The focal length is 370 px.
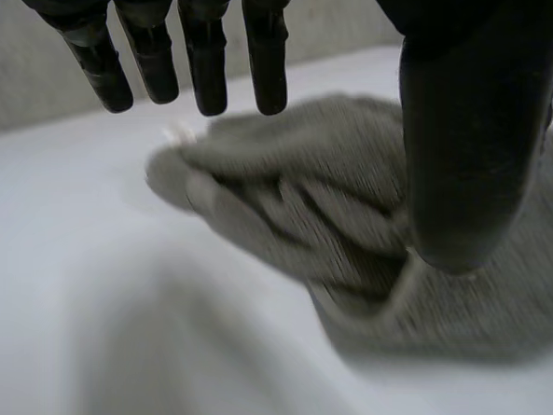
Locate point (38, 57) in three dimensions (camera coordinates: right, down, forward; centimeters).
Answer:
(-39.0, -24.7, 58.9)

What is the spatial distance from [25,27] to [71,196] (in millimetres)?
376

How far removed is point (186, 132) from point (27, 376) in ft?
0.893

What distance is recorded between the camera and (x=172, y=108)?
0.638 metres

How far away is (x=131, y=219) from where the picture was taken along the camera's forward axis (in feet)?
1.076

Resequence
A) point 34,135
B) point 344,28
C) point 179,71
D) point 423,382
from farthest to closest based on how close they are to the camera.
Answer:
point 344,28
point 179,71
point 34,135
point 423,382

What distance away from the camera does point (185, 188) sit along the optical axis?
12.89 inches

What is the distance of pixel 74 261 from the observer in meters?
0.286

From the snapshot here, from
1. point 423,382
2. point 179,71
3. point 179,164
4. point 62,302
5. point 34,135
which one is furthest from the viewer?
point 179,71

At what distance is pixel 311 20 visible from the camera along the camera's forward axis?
2.747 ft

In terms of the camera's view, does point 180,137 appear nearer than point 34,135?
Yes

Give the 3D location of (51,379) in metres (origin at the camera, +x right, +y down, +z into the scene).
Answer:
(-0.128, 0.098, 0.206)

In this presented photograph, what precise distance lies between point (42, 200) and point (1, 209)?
0.126 feet

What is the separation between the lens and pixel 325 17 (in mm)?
857

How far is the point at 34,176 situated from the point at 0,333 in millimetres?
254

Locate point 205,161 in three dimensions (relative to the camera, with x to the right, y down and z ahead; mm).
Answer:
(-63, -41, 324)

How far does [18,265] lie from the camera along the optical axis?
0.939 feet

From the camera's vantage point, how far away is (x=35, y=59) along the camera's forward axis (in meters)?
0.588

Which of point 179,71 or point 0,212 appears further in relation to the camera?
point 179,71

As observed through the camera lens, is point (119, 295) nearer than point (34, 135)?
Yes

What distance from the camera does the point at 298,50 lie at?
0.852m

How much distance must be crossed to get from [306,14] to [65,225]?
71.9 cm

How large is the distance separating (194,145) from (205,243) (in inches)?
4.85
